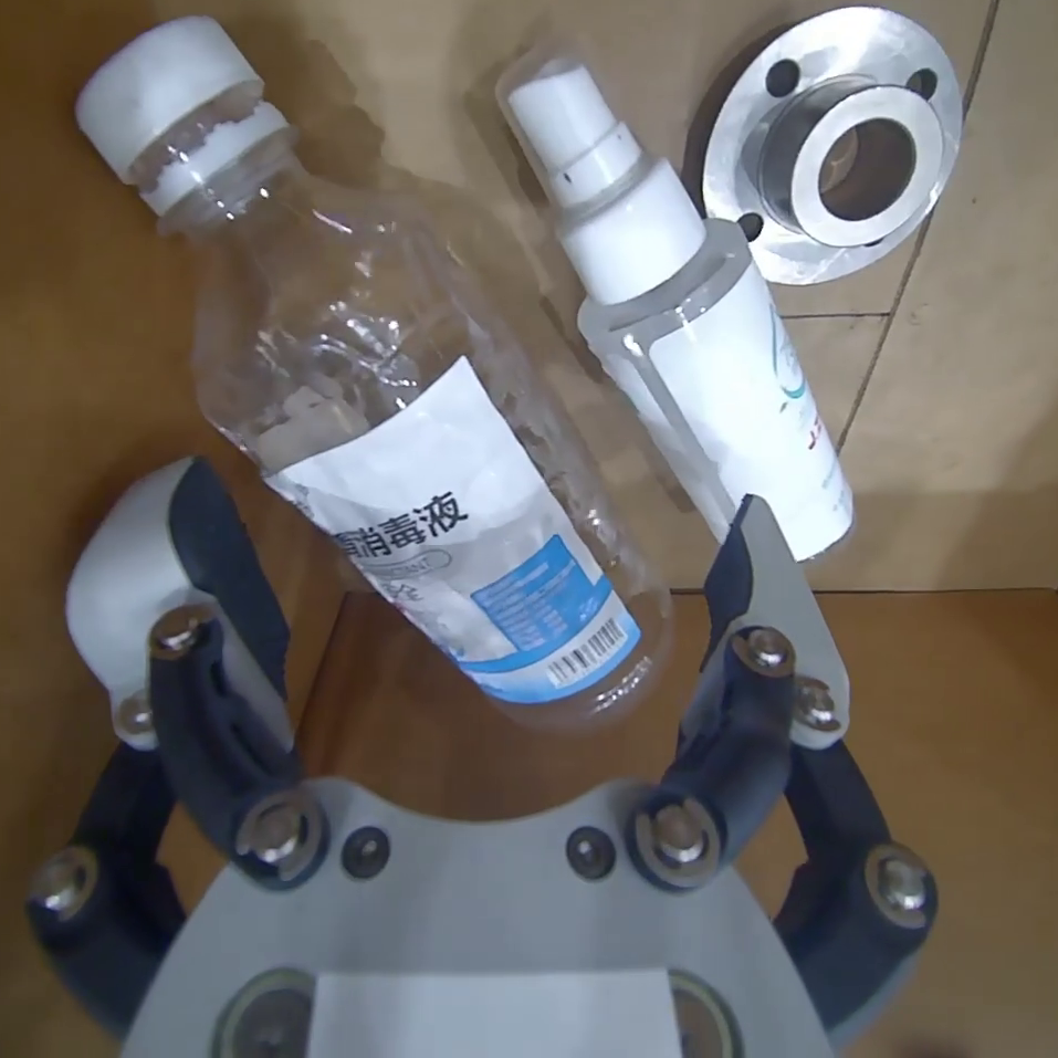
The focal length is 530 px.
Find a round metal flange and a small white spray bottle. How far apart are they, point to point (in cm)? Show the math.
Round metal flange: pixel (812, 184), depth: about 11.0 cm
Small white spray bottle: pixel (679, 317), depth: about 11.6 cm
Difference across the image: about 3.9 cm
Depth difference = 11.6 - 11.0 = 0.6 cm
Total distance = sqrt(difference across the image^2 + depth difference^2) = sqrt(3.9^2 + 0.6^2) = 3.9 cm
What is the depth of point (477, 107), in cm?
11.5
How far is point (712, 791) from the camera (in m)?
0.065
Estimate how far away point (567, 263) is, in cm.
13.8
